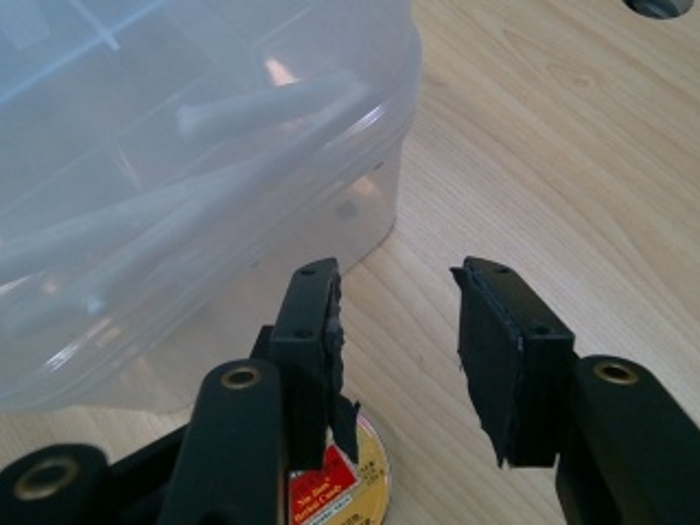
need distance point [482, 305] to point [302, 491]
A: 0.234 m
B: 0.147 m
B
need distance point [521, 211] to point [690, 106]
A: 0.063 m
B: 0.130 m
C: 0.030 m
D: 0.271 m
B
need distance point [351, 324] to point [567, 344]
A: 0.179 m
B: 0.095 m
A
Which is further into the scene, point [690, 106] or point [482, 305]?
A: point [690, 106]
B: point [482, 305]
A
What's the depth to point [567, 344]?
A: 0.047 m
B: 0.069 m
B
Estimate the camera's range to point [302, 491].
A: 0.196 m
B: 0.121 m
A
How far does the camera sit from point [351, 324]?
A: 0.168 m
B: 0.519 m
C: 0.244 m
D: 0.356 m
C
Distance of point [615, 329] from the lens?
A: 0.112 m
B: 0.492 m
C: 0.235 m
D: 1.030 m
C
